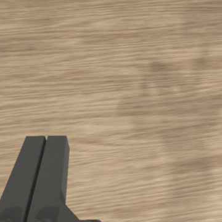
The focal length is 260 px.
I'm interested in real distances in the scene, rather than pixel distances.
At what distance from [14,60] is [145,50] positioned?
0.693 ft

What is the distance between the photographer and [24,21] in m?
0.441

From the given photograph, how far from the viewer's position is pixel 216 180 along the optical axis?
1.299ft

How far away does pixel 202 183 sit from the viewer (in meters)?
0.394

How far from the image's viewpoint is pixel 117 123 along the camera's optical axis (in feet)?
1.341

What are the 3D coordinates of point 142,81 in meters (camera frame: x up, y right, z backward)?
(0.048, 0.051, -0.427)

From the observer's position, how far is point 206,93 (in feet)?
1.406

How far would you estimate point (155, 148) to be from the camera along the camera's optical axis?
0.403 m

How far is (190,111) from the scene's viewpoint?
42.0cm

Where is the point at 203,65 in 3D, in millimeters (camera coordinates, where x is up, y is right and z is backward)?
(78, 157, -440)

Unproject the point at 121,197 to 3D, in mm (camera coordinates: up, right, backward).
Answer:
(-126, 15, -383)

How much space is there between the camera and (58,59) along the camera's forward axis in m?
0.428

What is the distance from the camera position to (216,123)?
1.369 ft

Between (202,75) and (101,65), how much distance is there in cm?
17.0
